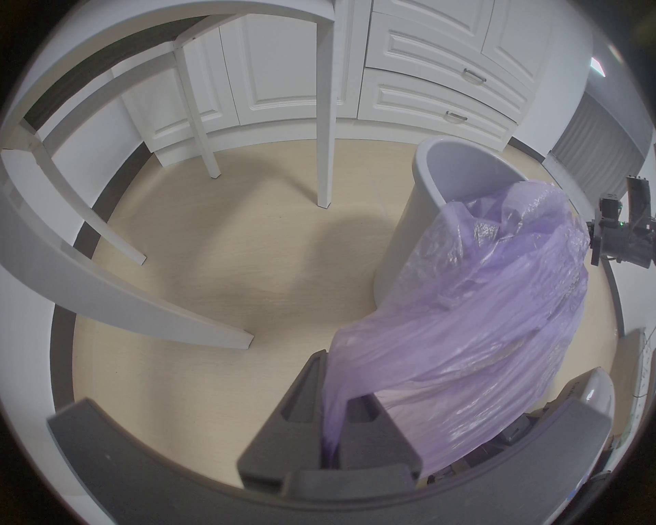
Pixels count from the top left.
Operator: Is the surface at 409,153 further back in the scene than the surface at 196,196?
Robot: Yep
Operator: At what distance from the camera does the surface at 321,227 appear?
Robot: Around 15 inches
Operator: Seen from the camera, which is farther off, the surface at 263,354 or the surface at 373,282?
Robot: The surface at 373,282
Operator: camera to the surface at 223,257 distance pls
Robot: Around 13 inches
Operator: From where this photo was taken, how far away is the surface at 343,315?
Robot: Around 12 inches
